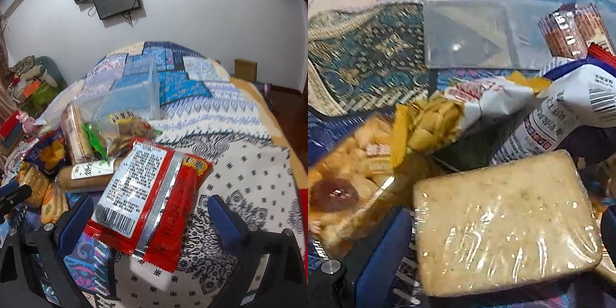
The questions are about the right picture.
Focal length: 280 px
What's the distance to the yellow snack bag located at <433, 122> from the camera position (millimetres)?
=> 127mm from the camera.
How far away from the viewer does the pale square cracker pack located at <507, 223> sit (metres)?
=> 0.105m, roughly.
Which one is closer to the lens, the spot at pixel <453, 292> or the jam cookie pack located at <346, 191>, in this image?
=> The spot at pixel <453, 292>, it seems.
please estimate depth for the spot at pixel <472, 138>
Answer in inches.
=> Looks like 5.7in.
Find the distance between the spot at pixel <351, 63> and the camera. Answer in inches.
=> I'd estimate 9.8in.
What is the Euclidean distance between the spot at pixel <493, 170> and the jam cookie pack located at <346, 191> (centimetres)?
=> approx 7.4cm
